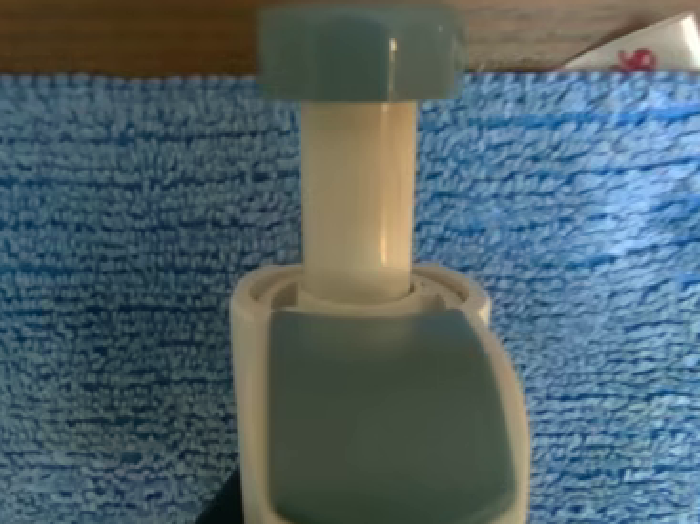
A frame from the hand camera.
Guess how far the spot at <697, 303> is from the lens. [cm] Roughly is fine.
11
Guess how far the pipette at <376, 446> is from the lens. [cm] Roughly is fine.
6
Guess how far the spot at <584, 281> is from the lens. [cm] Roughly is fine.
10
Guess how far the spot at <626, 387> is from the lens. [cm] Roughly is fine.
11
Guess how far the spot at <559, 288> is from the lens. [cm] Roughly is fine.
10
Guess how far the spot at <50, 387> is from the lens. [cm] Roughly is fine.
11
